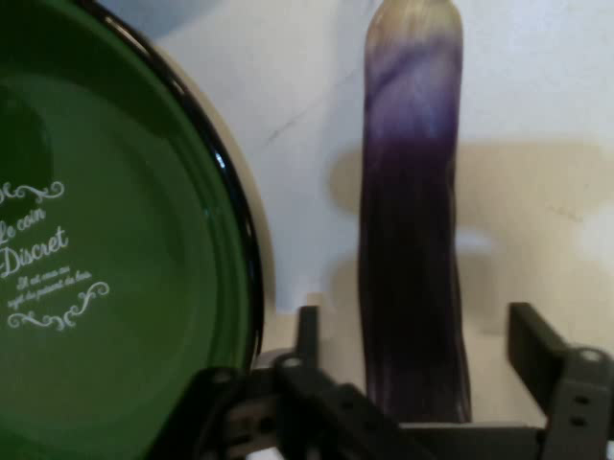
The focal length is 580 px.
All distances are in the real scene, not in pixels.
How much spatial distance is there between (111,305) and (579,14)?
0.671ft

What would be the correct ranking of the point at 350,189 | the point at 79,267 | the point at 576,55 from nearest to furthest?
the point at 576,55
the point at 350,189
the point at 79,267

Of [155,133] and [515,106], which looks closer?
[515,106]

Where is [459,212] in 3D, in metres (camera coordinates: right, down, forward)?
(0.054, -0.006, 0.207)

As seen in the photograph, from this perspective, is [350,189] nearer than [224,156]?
No

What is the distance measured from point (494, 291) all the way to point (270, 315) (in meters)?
0.086

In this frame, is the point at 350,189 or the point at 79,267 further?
the point at 79,267

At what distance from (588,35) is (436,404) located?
0.141 m

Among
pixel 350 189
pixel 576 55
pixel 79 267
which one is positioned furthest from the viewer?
pixel 79 267

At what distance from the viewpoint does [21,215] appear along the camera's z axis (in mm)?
246

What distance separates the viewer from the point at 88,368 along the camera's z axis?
0.829 ft

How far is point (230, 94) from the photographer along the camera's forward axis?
0.710 ft

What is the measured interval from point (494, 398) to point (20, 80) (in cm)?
21.9

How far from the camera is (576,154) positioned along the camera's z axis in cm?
19.4

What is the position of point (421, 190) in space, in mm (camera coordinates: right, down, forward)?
(41, -14, 208)

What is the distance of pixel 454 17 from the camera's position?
19.4 centimetres

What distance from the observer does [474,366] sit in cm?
21.8

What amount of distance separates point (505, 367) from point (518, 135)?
85 mm

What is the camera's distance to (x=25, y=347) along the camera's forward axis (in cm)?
25.9

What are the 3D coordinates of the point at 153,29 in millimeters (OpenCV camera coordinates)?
(-57, -74, 217)

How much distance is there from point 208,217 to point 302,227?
0.117 ft

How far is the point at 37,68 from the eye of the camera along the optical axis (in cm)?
22.3

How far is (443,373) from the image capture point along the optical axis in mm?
222
